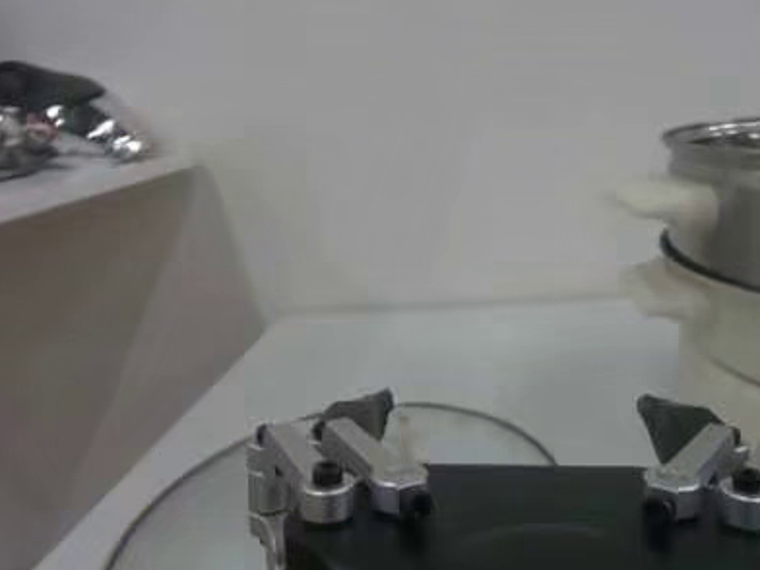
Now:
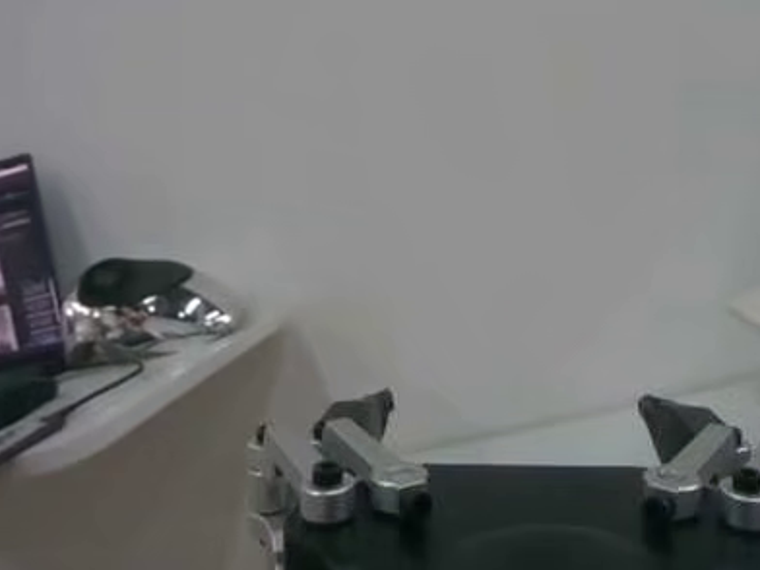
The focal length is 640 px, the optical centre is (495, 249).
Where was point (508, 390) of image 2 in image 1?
[413, 268]
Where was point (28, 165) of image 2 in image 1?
out of view
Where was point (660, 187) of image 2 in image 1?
[592, 94]
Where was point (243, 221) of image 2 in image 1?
[167, 51]
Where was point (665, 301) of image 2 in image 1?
[577, 208]
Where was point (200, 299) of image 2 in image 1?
[112, 123]
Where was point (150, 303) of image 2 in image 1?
[55, 116]
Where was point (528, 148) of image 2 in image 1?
[471, 30]
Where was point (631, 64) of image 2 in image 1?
out of view
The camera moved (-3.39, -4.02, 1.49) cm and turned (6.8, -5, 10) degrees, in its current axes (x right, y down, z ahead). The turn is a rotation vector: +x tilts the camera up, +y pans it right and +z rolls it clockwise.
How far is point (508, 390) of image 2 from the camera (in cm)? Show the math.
In image 1: (413, 268)
Lens distortion: small
With the camera's turn undone = (413, 268) rotated by (-6.8, 5, -10) degrees = (480, 353)
Parallax in y = 353 - 390 = -37 px
Pixels from centre = 353 - 249 = 104 px
Depth = (focal length * move down - pixels from centre * move ahead) / parallax = (640 * (-4.02) - 104 * 1.49) / (-37) = (-2572.8 - 154.96) / (-37) = -2727.76 / (-37) = 73.7 cm
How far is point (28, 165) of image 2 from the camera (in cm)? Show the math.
In image 1: out of view, so can't triangulate
Depth by eye ~ 70.8 cm
